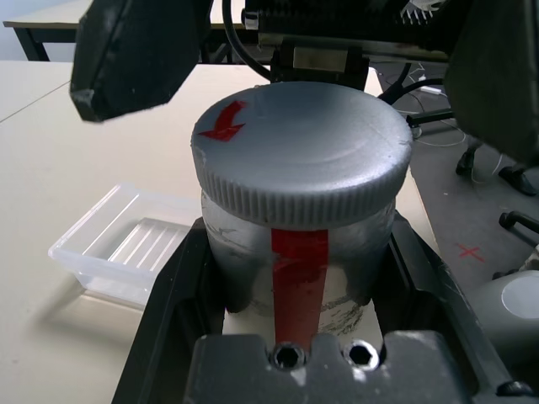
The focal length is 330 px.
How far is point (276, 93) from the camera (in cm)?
9.4
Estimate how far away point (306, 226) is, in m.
0.069
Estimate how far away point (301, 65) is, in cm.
12.6
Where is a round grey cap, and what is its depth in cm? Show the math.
Pixel: (295, 155)
Edge pixels: (194, 155), (410, 155)
Size in the image = 410 - 194 = 216 px
Real size ~ 4.8 cm
Distance = focal length * real size / size in the image = 330 * 4.8 / 216 = 7.3 cm
